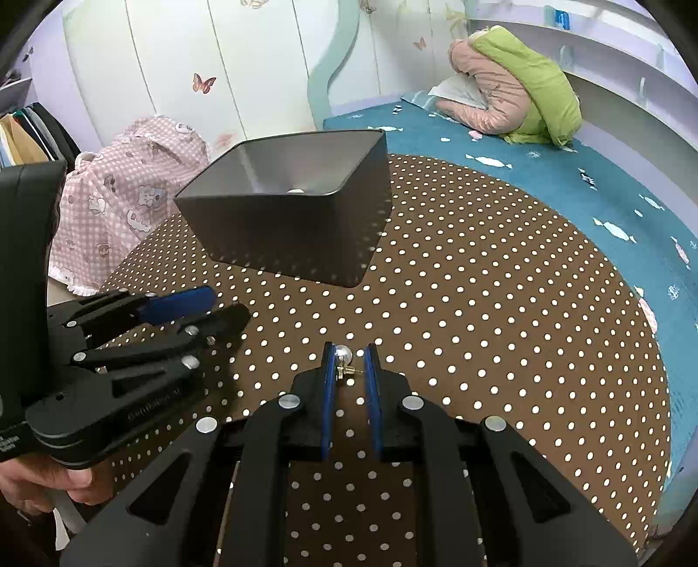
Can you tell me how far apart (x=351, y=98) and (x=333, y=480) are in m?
1.60

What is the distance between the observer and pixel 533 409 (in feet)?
0.33

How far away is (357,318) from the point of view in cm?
15.7

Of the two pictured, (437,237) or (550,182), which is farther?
(550,182)

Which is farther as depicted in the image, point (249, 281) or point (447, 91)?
point (447, 91)

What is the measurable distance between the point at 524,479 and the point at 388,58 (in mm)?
1713

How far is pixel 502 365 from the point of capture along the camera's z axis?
121 millimetres

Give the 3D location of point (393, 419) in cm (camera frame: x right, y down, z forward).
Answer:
(1.3, 3.9, 7.0)

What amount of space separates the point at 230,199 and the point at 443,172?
0.20m

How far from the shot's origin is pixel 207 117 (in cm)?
103.0

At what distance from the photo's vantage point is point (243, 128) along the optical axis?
3.799 feet

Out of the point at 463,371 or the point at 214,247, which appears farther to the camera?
the point at 214,247

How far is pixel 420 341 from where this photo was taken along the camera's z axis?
140 millimetres

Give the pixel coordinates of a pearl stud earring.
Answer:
[343, 356]

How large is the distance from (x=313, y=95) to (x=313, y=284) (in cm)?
139.7

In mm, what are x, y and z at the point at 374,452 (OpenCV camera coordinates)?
(12, 78, 107)

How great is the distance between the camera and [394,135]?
3.307ft

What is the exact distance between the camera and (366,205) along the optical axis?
15.6 cm
